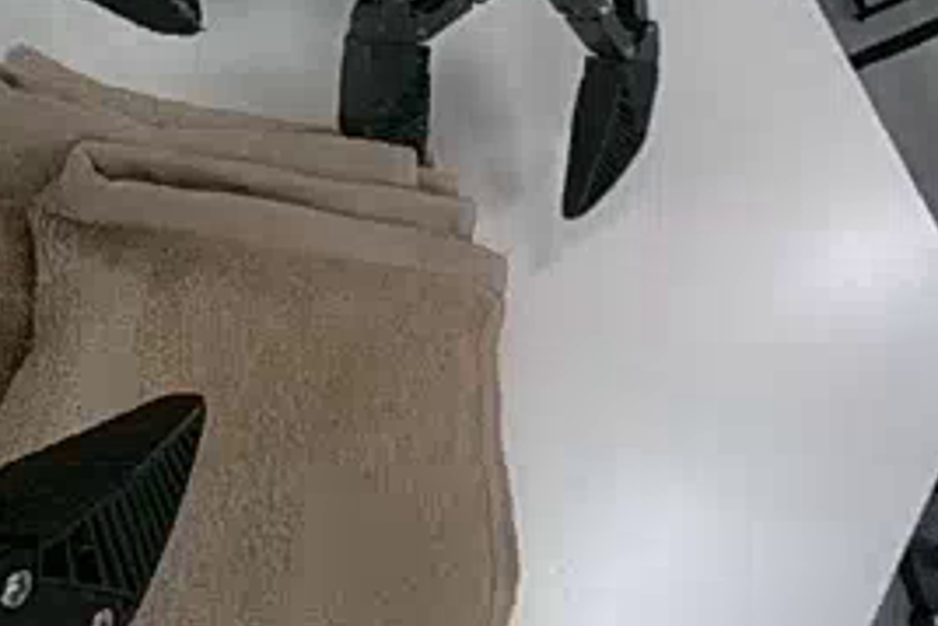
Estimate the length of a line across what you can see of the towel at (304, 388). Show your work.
Real size ~ 16.4 cm
Edges: (8, 388), (495, 388)
Size in pixels = 495 - 8 = 487 px
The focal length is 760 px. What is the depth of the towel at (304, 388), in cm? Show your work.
Distance = focal length * real size / size in pixels = 760 * 16.4 / 487 = 25.6 cm
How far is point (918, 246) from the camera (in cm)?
61.4
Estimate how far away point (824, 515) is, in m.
0.454
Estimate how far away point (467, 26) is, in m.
0.397
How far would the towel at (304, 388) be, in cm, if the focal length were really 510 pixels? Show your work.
Distance = focal length * real size / size in pixels = 510 * 16.4 / 487 = 17.2 cm
